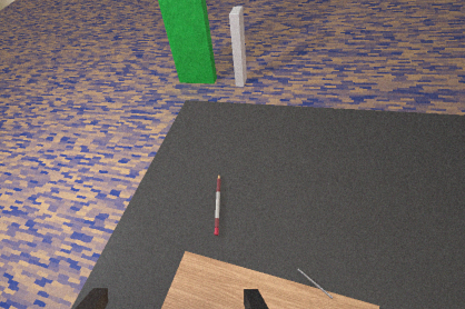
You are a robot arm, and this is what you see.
<question>left or right for the spot at (x=280, y=188)</question>
<answer>right</answer>
<question>The pen — how far ahead of the fingertips along the approach axis? (Unit: inches)</question>
<answer>14.6</answer>
<question>What is the remaining forward travel for the fingers to reach the driver bit? (Unit: inches)</question>
<answer>9.9</answer>
<question>L/R offset to the driver bit from the tips? (Unit: inches)</question>
<answer>7.0 right</answer>
<question>If the end effector travels 7 in straight along where it's pointed, does it stop short of the spot at (x=180, y=243)? Write 1 for yes and 0 for no.</question>
<answer>1</answer>
